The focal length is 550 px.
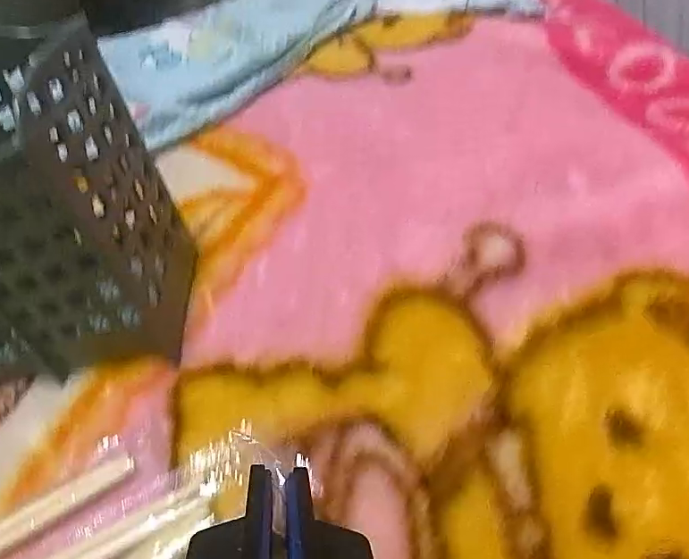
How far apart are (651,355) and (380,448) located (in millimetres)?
96

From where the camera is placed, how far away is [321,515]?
0.500ft

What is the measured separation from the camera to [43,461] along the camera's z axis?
18.6cm

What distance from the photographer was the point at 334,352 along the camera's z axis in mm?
192

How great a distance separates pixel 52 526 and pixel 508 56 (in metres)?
0.341

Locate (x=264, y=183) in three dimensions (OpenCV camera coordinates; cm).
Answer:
(-4.0, -4.9, 27.5)

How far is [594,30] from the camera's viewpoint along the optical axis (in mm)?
312

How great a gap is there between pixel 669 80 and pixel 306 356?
9.97 inches

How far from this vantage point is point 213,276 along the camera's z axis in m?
0.236

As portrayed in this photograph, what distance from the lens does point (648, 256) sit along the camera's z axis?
186mm

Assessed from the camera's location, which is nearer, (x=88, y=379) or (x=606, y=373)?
(x=606, y=373)

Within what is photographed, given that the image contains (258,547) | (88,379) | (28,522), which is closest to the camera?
(258,547)

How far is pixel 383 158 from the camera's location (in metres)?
0.265

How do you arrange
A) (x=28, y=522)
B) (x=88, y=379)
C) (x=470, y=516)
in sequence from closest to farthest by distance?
1. (x=470, y=516)
2. (x=28, y=522)
3. (x=88, y=379)

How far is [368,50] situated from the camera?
36.1 cm

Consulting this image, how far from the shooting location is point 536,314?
18.2 cm

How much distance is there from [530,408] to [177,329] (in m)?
0.136

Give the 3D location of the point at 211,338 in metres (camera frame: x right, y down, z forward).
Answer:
(-0.052, 0.023, 0.211)

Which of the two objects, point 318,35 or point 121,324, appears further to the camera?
point 318,35

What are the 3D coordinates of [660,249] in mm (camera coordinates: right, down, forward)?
(123, -15, 187)

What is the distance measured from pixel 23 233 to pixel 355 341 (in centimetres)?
12.0

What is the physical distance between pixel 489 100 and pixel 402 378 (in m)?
0.177
